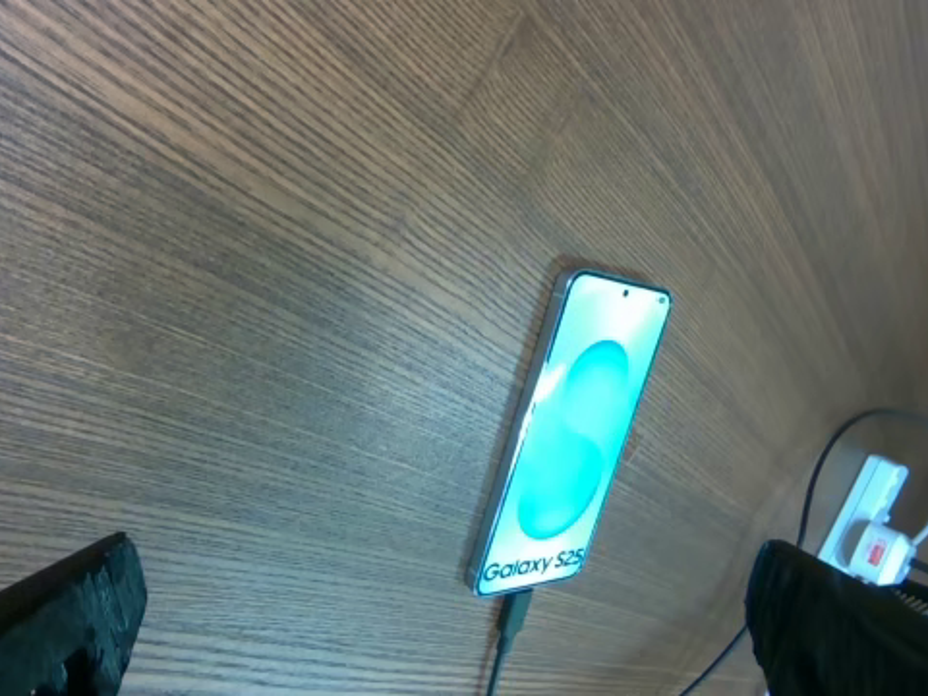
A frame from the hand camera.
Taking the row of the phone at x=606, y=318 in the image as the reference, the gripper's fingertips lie below it.
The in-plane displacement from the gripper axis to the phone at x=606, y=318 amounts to 6 cm to the right and 3 cm down.
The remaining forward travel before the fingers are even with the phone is 17 cm.
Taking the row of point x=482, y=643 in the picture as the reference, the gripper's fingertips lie above it.
